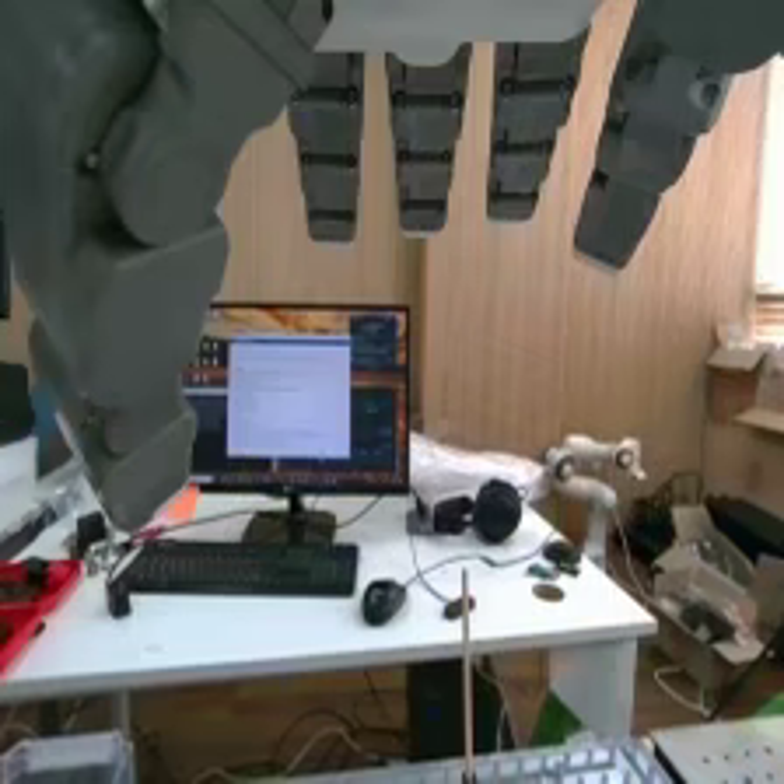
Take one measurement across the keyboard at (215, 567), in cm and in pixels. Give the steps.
Actual size ≈ 42.4 cm
Endpoints: (131, 566), (355, 571)
Size in the image = √((355 − 131)² + (571 − 566)²) = 224 px
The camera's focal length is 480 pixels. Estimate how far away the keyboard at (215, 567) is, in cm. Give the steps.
Distance = focal length × actual size ÷ size in the image = 480 × 42.4 ÷ 224 = 90.9 cm
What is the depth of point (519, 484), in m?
1.202
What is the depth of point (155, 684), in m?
0.677
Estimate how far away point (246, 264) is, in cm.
232.8
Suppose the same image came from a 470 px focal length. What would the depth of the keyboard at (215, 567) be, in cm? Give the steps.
Distance = focal length × actual size ÷ size in the image = 470 × 42.4 ÷ 224 = 89.0 cm
